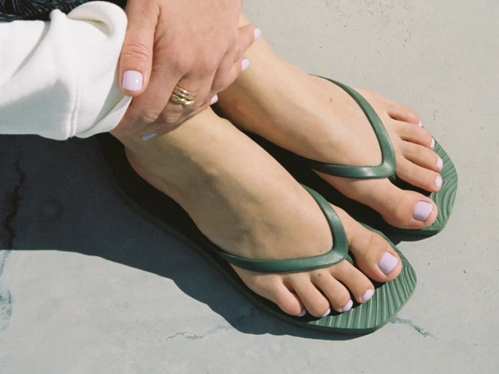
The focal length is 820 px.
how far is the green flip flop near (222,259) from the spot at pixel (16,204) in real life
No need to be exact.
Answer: about 15 centimeters
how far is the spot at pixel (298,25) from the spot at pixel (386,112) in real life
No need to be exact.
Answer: about 10 centimeters
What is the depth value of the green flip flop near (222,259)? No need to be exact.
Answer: about 57 centimeters
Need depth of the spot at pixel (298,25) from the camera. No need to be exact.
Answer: about 64 centimeters
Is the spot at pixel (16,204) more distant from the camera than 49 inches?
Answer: no
